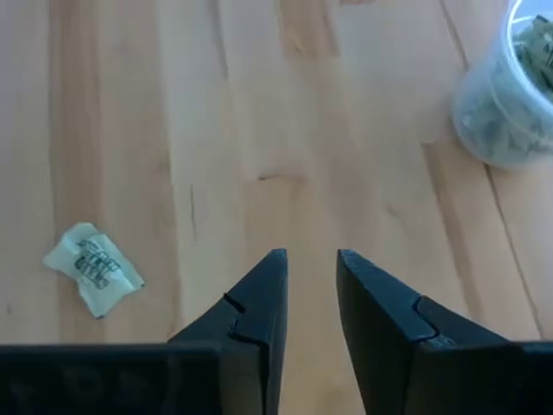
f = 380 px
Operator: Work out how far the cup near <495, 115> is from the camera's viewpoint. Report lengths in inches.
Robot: 8.9 inches
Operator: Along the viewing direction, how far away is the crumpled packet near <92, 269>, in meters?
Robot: 0.218 meters
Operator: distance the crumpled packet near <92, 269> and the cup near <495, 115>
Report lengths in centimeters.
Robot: 25.7 centimeters
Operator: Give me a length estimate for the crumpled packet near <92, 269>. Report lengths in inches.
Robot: 2.0 inches
